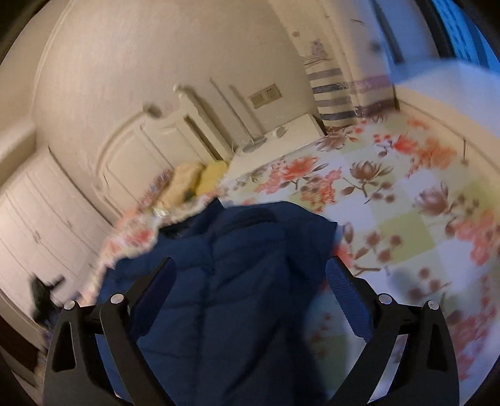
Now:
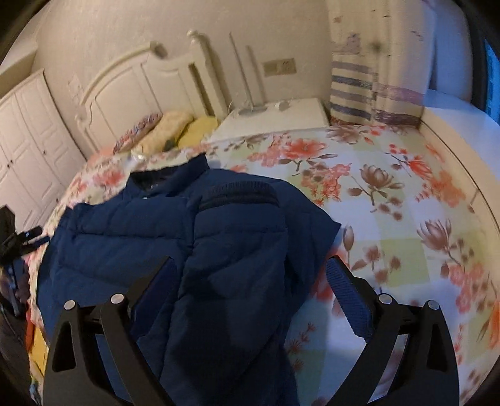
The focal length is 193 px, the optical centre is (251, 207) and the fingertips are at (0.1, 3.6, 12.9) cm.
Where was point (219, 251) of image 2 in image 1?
[232, 267]
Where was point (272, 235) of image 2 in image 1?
[272, 247]
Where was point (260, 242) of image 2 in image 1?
[264, 254]
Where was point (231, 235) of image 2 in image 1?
[239, 252]
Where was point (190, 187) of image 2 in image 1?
[210, 228]
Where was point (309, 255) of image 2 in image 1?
[312, 256]
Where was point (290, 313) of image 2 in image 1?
[303, 306]
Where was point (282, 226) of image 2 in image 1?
[280, 238]
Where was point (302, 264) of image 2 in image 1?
[306, 265]
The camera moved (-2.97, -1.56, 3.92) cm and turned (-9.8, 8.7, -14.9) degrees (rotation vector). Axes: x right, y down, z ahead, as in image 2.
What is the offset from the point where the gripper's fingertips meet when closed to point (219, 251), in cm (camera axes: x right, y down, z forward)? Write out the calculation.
In image 1: (232, 267)
Lens distortion: small
Corrected for the turn = (232, 267) rotated by (9.8, -8.7, 14.9) degrees = (193, 223)
Parallax in y = 223 - 251 = -28 px
Pixels from centre = 223 - 207 = 16 px
Depth = (focal length * move down - pixels from centre * move ahead) / parallax = (193 * (-1.56) - 16 * 3.92) / (-28) = (-301.08 - 62.72) / (-28) = -363.8 / (-28) = 13.0 cm
Right of the camera = (x - centre x) * depth / focal length = (219 - 251) * 13.0 / 193 = -2.2 cm
Down from the camera = (y - centre y) * depth / focal length = (251 - 207) * 13.0 / 193 = 3.0 cm
Offset = (right, down, depth) - fingertips = (-2.2, 3.0, 13.0) - (0.1, 3.6, 12.9) = (-2.3, -0.6, 0.1) cm
Is that point where the fingertips would close? maybe
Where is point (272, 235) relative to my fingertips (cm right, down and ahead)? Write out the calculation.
In image 1: (272, 247)
Lens distortion: small
Corrected for the turn = (272, 247) rotated by (9.8, -8.7, 14.9) degrees = (236, 214)
Parallax in x = 236 - 272 = -36 px
Pixels from centre = 236 - 251 = -15 px
Depth = (focal length * move right - pixels from centre * move ahead) / parallax = (193 * (-2.97) - (-15) * 3.92) / (-36) = (-573.21 - (-58.8)) / (-36) = -514.41 / (-36) = 14.3 cm
Right of the camera = (x - centre x) * depth / focal length = (272 - 251) * 14.3 / 193 = 1.6 cm
Down from the camera = (y - centre y) * depth / focal length = (235 - 207) * 14.3 / 193 = 2.1 cm
Offset = (right, down, depth) - fingertips = (1.6, 2.1, 14.3) - (0.1, 3.6, 12.9) = (1.5, -1.5, 1.4) cm
Is that point where the fingertips would close? no
